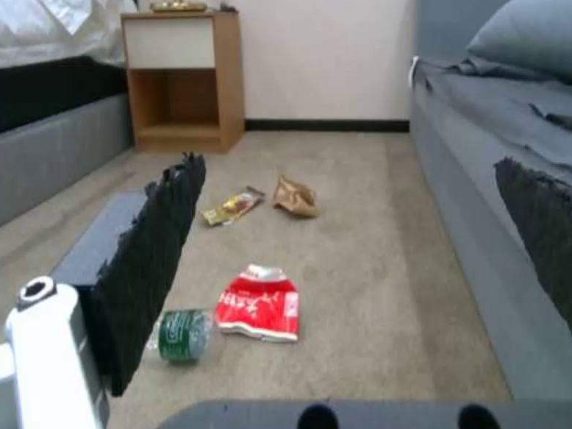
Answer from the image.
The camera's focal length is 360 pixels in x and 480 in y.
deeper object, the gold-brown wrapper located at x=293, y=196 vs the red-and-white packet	gold-brown wrapper
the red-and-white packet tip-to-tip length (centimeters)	15.3
